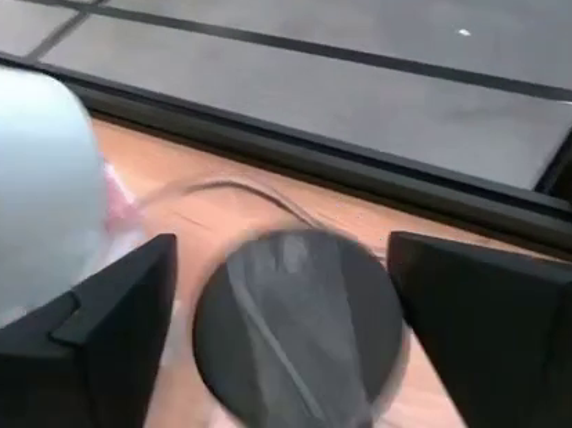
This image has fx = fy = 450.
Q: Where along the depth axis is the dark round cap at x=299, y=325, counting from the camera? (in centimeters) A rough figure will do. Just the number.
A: 9
